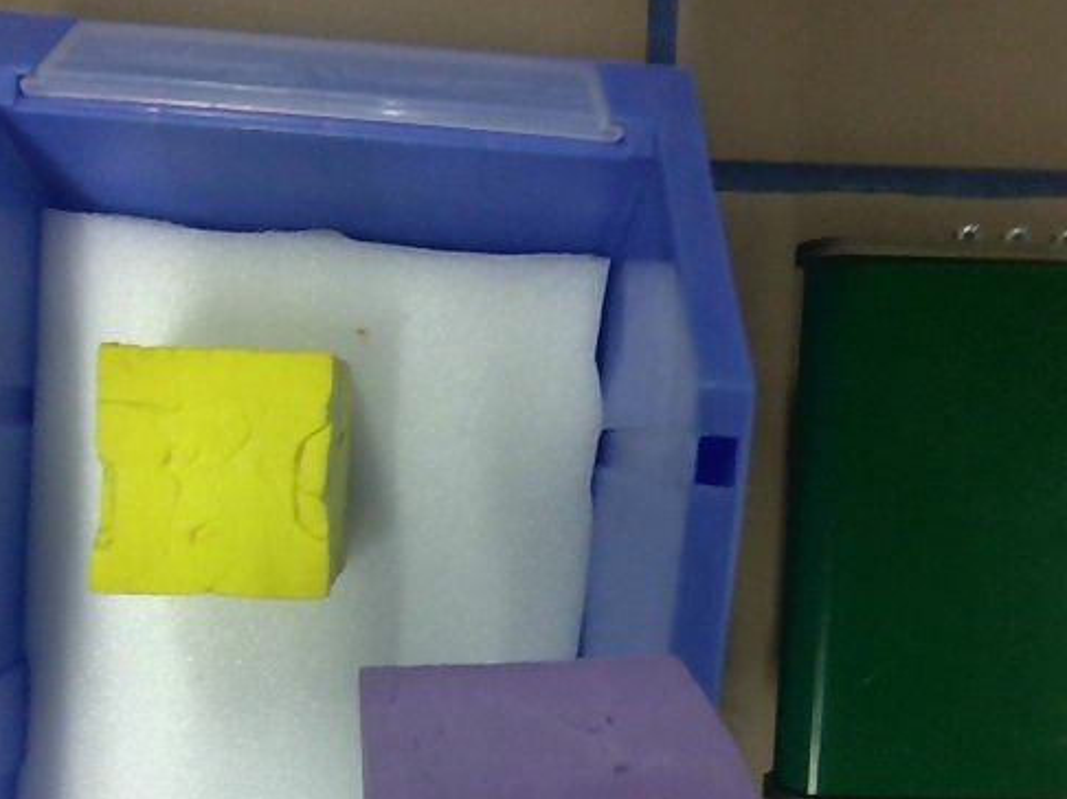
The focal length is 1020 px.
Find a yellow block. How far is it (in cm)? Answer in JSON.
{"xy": [222, 442], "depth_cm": 25.2}
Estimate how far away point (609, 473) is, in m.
0.297
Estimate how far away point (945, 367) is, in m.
0.276
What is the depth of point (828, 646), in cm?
28.5
